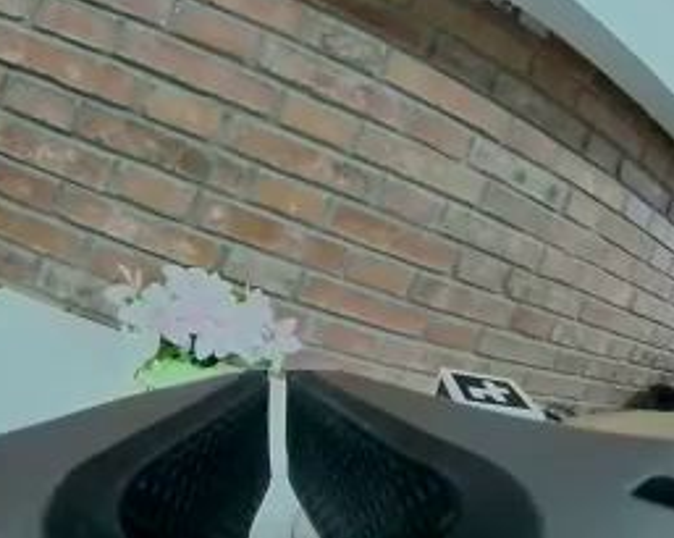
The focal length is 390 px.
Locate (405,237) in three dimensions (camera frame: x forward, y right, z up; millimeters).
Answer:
(618, 106, 47)

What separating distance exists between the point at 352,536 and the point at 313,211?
0.487 m

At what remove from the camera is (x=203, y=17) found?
419 mm

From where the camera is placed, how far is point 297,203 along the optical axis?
21.55 inches

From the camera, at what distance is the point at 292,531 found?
39.6 cm

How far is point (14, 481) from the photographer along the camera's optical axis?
0.170ft

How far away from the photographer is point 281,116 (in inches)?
19.60

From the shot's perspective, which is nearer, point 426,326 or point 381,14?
point 381,14

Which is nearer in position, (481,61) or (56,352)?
(56,352)

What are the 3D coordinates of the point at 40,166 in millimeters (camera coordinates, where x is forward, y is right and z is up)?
(423, -392, 122)

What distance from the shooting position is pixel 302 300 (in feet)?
1.980

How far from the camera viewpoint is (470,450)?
7.8 cm

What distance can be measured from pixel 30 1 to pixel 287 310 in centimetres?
57.6

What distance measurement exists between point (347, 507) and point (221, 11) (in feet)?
1.736

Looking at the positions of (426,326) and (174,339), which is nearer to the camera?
(174,339)

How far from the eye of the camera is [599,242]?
76.4cm

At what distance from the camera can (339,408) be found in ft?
0.325

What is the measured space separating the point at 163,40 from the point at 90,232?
0.281m

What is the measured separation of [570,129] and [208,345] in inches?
27.06

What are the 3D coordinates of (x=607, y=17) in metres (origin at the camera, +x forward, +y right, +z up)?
(0.446, 0.399, 0.327)

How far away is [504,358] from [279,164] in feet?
1.893

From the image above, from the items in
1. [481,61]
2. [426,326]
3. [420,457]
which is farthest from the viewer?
[426,326]

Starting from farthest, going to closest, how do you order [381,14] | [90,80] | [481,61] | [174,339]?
[481,61], [381,14], [90,80], [174,339]
